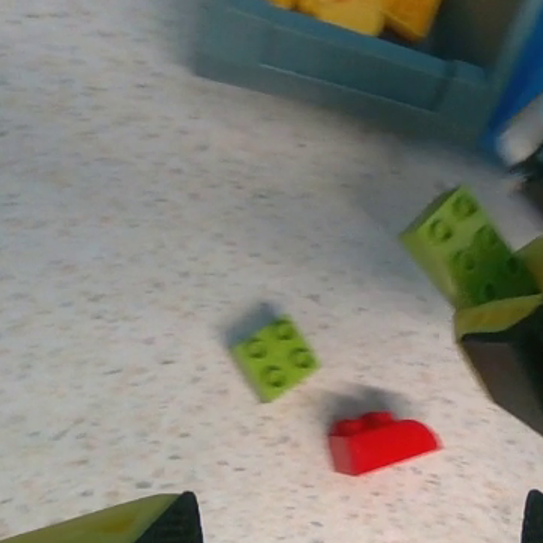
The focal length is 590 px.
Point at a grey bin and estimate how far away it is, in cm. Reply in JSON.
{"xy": [439, 89], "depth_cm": 29.7}
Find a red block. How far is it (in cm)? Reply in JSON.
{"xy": [370, 442], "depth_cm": 27.6}
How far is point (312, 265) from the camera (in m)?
0.313
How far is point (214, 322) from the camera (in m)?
0.290
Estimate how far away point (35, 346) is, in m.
0.259
